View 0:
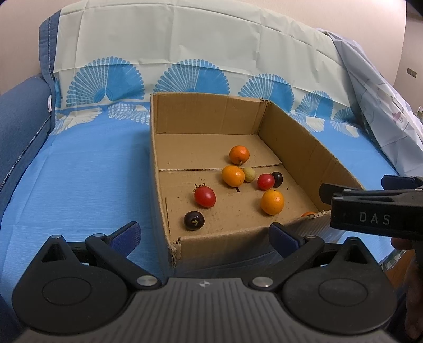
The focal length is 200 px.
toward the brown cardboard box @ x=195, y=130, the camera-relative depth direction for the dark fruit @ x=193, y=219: farther
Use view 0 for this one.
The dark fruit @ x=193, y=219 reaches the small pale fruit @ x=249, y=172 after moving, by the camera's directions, 95 mm to the right, 65 mm up and 96 mm forward.
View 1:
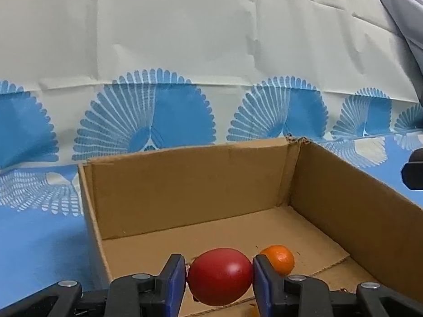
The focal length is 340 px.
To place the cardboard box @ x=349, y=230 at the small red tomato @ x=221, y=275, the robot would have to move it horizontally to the left in the image.
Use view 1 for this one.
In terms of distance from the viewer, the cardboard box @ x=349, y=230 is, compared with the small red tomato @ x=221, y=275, farther.
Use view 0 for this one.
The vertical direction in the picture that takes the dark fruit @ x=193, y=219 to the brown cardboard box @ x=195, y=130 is up.
